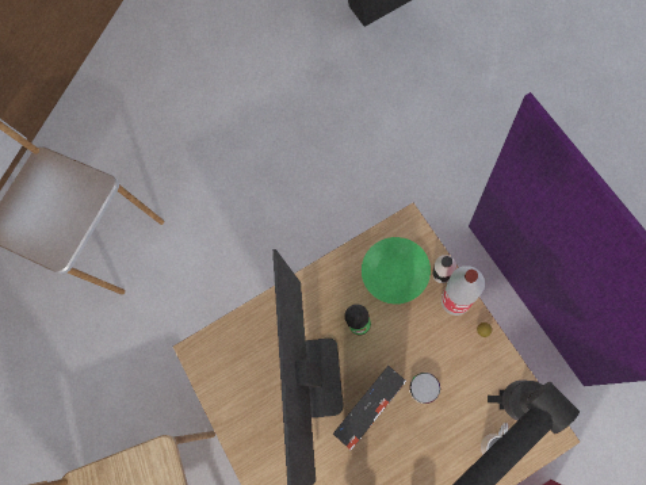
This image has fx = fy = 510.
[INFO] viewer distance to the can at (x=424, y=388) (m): 1.4
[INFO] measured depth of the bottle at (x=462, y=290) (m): 1.2
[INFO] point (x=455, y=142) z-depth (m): 2.5
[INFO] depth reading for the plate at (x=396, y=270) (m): 1.5
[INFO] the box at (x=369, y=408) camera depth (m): 1.2
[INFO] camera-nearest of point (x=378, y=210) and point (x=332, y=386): point (x=332, y=386)
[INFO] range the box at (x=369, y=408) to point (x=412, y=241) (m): 0.6
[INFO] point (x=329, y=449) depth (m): 1.4
